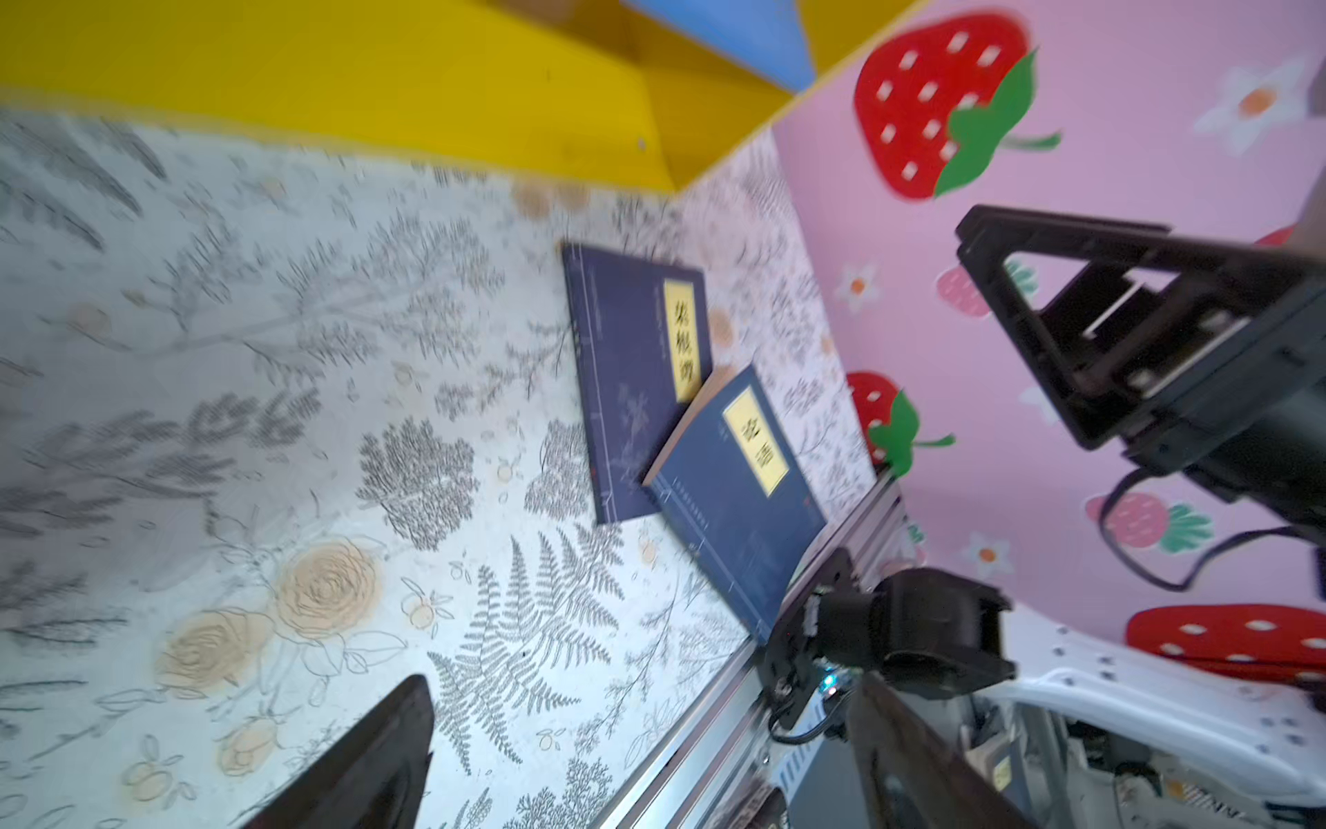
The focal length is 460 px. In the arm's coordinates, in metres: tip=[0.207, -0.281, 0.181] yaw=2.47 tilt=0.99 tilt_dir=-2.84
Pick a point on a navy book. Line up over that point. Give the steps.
Navy book: pixel (637, 300)
Going straight down, the gripper lands at: (398, 639)
Error right in the picture ≈ 0.133 m
Error up in the picture ≈ 0.215 m
Picture right, in the arm's axes = (cos(yaw), sin(yaw)) = (cos(2.47), sin(2.47)) = (-0.783, 0.622)
Picture up, in the arm's axes = (-sin(yaw), cos(yaw)) = (-0.622, -0.783)
Move = error right * picture right + error up * picture up = 0.133 * (-0.783, 0.622) + 0.215 * (-0.622, -0.783) = (-0.238, -0.086) m
Goal = tip + move = (0.207, -0.281) + (-0.238, -0.086) = (-0.031, -0.367) m
Distance to move = sqrt((-0.238)^2 + (-0.086)^2) = 0.253 m
Already lined up (within 0.02 m)? 0.253 >= 0.02, so no
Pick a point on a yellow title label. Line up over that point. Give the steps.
Yellow title label: pixel (743, 416)
Going straight down, the gripper lands at: (398, 639)
Error right in the picture ≈ 0.226 m
Error up in the picture ≈ 0.144 m
Picture right, in the arm's axes = (cos(yaw), sin(yaw)) = (cos(2.47), sin(2.47)) = (-0.783, 0.622)
Picture up, in the arm's axes = (-sin(yaw), cos(yaw)) = (-0.622, -0.783)
Move = error right * picture right + error up * picture up = 0.226 * (-0.783, 0.622) + 0.144 * (-0.622, -0.783) = (-0.267, 0.028) m
Goal = tip + move = (0.207, -0.281) + (-0.267, 0.028) = (-0.060, -0.253) m
Distance to move = sqrt((-0.267)^2 + 0.028^2) = 0.268 m
Already lined up (within 0.02 m)? 0.268 >= 0.02, so no
